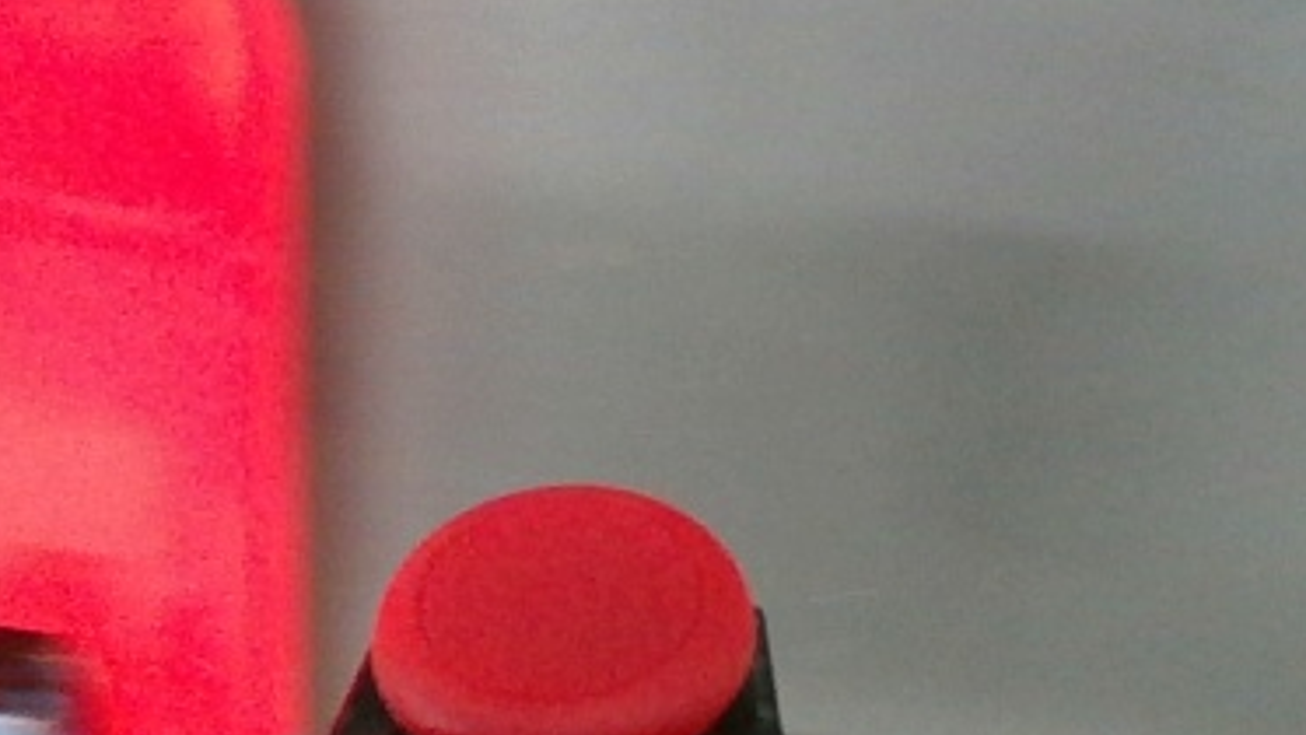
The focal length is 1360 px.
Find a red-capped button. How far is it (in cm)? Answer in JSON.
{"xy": [568, 631], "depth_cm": 12.8}
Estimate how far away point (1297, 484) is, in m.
0.32
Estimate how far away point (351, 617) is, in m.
0.35
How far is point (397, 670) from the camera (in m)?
0.13
